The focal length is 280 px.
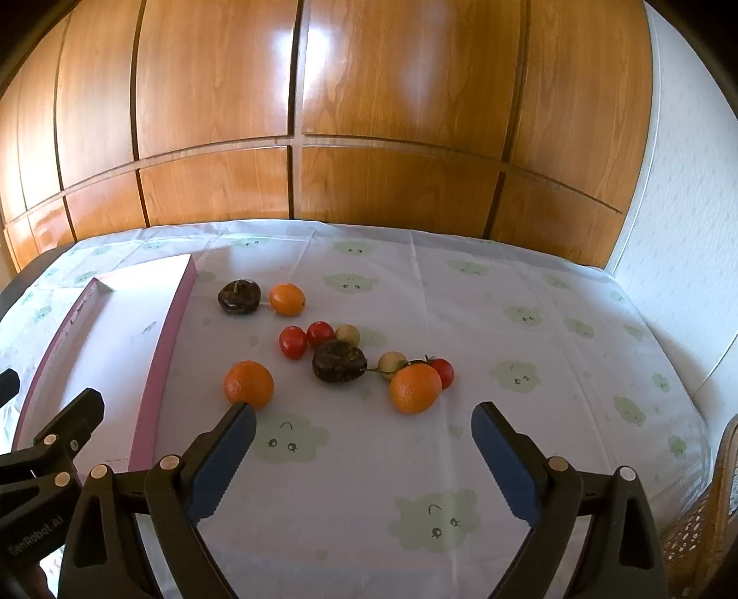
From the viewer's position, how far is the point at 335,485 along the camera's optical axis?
0.170m

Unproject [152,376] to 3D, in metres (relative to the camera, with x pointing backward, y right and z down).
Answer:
(-0.182, -0.172, 0.044)

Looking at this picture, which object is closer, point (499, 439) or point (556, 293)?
point (499, 439)

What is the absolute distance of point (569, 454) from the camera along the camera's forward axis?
0.189 meters

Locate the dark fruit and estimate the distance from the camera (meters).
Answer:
(340, 361), 0.230 meters

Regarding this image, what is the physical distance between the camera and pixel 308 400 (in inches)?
8.75

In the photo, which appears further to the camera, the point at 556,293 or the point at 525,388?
the point at 556,293

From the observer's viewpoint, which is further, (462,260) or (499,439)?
(462,260)

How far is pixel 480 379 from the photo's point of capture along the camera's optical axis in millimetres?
253

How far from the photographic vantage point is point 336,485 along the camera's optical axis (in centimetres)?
17.1

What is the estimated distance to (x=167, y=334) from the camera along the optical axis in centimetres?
22.5

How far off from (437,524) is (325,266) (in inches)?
12.89

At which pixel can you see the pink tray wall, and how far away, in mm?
(169,332), 229 mm

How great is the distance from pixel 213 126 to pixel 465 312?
532mm

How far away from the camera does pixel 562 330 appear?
323 mm

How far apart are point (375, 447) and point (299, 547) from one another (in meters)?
0.094

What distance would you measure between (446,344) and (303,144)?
405 millimetres

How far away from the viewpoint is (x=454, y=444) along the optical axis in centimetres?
20.0

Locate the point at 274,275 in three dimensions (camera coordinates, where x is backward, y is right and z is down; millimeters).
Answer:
(-351, -115, -60)
